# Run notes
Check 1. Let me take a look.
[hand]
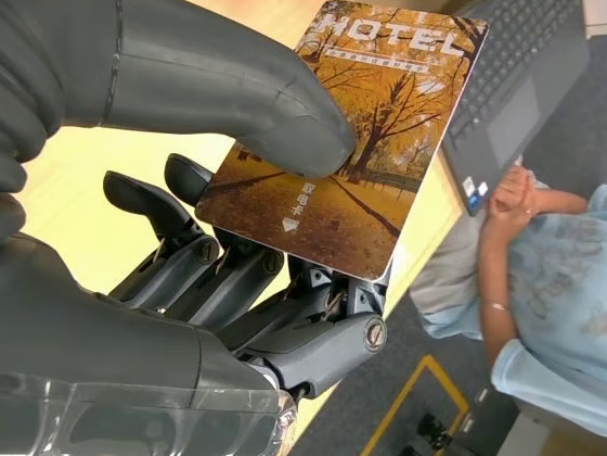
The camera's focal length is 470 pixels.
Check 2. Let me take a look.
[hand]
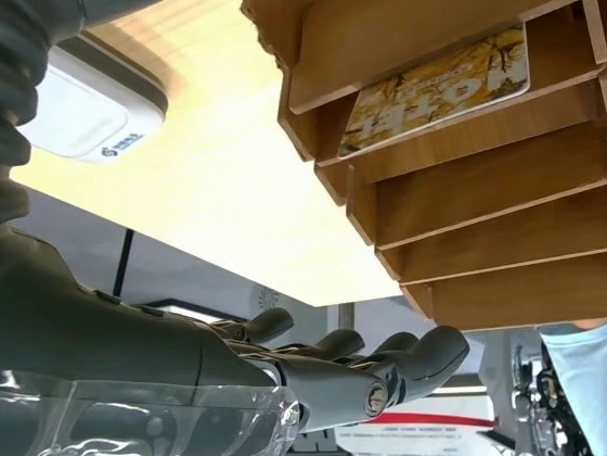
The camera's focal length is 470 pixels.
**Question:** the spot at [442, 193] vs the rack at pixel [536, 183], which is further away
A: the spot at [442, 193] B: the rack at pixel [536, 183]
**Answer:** A

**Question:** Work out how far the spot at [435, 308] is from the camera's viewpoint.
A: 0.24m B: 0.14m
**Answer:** A

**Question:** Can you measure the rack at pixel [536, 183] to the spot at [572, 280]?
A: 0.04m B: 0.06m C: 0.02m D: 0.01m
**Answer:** B

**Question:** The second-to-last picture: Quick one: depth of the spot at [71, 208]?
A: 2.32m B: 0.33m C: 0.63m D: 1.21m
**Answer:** B

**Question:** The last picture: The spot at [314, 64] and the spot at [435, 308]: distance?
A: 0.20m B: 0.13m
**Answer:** B

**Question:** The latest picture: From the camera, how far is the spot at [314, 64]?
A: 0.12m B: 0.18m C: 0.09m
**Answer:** B

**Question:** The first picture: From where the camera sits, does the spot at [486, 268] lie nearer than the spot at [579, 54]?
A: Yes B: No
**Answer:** B

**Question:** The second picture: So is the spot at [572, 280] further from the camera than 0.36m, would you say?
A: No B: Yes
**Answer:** A

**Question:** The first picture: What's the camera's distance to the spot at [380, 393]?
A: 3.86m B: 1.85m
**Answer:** B

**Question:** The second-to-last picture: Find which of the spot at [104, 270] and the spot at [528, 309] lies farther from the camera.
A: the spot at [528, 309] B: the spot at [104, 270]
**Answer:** A

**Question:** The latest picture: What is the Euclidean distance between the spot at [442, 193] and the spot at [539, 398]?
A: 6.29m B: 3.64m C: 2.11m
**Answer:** C

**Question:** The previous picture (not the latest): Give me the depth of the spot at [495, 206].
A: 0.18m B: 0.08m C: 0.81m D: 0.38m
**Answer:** C

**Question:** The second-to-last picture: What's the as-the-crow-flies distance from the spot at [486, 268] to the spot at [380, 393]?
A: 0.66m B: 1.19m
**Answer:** B

